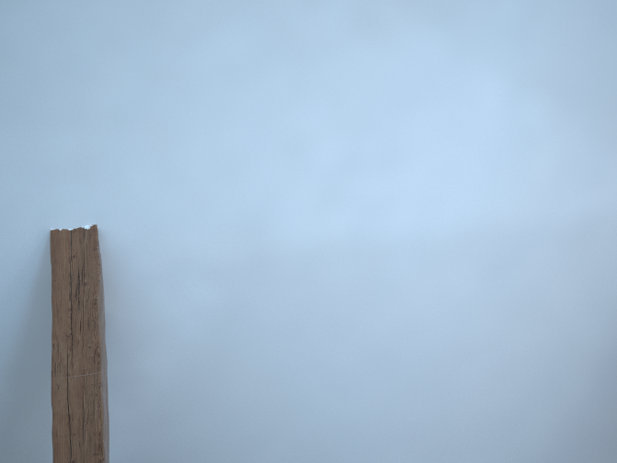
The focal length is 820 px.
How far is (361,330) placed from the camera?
286cm

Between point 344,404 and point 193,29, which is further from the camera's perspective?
point 344,404

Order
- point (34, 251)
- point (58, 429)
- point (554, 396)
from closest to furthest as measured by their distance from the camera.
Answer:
point (58, 429) < point (34, 251) < point (554, 396)

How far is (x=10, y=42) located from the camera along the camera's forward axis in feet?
7.97

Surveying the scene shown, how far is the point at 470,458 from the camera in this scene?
3083mm

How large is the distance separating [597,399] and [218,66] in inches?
73.3

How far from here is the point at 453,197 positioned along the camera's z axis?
2.76 m

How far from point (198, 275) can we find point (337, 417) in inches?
29.6

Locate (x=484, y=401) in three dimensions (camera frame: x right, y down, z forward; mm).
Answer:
(652, 633, 3014)

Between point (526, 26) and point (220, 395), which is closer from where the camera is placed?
point (526, 26)

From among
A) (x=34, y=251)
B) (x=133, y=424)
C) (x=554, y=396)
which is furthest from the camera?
(x=554, y=396)

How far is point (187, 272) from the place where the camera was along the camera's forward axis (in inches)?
107

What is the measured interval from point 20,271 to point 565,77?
6.15 feet

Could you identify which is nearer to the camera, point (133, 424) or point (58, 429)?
point (58, 429)

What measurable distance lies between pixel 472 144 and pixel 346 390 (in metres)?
0.97

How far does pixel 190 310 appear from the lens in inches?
108

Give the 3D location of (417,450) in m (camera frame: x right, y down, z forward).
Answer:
(0.41, 0.83, 3.04)

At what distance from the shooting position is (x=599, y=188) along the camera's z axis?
282 cm

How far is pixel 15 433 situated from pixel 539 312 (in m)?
1.91

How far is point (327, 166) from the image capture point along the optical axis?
105 inches

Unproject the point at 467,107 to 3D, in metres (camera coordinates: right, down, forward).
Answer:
(0.51, -0.40, 2.67)

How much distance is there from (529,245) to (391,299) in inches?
20.1

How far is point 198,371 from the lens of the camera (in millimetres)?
2825
